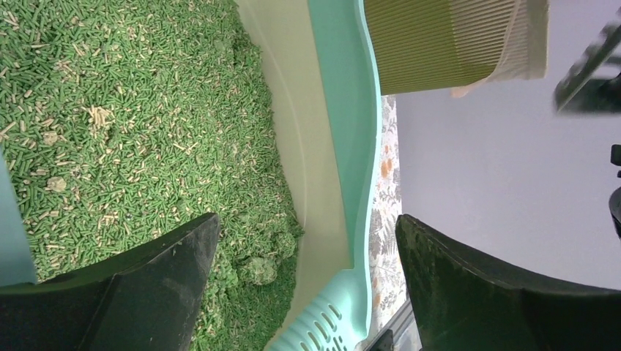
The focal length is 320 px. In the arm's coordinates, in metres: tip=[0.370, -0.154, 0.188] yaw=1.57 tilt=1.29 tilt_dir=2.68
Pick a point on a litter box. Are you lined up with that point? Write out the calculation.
Litter box: at (309, 33)
Where the gripper would land if lowered vertically: (130, 221)
Offset right in the image ≈ 0.121 m
Offset up in the image ≈ 0.195 m
Image right, in the arm's axes = (cos(yaw), sin(yaw)) = (cos(1.57), sin(1.57)) = (0.001, 1.000)
Image up, in the arm's axes = (-sin(yaw), cos(yaw)) = (-1.000, 0.001)
Move = offset right * image right + offset up * image up = 0.121 * (0.001, 1.000) + 0.195 * (-1.000, 0.001) = (-0.195, 0.121) m
Goal = tip + move = (0.370, -0.154) + (-0.195, 0.121) = (0.175, -0.033) m
Length of the move = sqrt((-0.195)^2 + 0.121^2) = 0.229 m
Lined up (within 0.02 m)? 0.229 >= 0.02, so no
